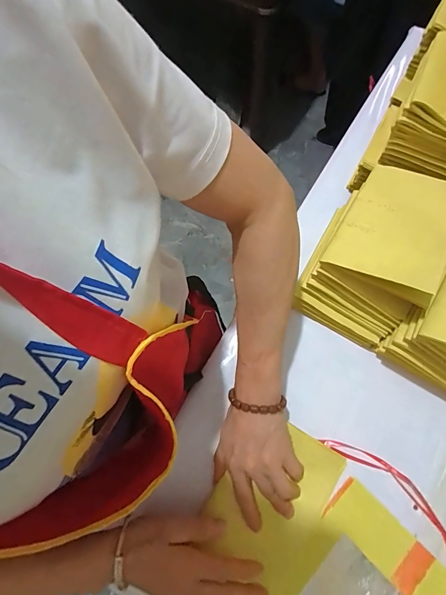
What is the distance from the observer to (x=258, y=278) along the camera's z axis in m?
0.312

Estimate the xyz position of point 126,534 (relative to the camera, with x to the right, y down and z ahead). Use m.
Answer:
(-0.087, 0.218, 0.329)

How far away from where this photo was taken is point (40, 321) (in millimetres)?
173

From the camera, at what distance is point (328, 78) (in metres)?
1.614

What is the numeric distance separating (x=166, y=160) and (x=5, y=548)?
0.235m

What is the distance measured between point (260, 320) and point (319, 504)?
8.98 inches

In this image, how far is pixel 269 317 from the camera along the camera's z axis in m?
0.323

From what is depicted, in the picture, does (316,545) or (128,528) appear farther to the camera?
(316,545)

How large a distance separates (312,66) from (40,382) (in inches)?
78.16

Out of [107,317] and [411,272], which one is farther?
[411,272]

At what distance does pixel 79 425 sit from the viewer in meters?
0.198

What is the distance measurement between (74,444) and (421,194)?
1.335 feet

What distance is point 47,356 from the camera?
17.8 cm

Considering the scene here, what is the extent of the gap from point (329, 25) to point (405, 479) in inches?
71.67

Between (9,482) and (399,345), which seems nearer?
(9,482)

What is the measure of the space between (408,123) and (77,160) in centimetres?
36.9

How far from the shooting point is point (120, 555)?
325 mm

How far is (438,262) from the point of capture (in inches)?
12.46

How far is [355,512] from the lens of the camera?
0.378 meters

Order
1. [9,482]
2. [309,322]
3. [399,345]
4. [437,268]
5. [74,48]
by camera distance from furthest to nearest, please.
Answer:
[309,322] > [399,345] > [437,268] > [9,482] > [74,48]

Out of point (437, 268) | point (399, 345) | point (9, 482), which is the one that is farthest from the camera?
point (399, 345)

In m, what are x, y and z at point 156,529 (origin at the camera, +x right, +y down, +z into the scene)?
(-0.061, 0.218, 0.334)

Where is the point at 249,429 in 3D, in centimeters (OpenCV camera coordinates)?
(3.0, 13.5, 35.1)
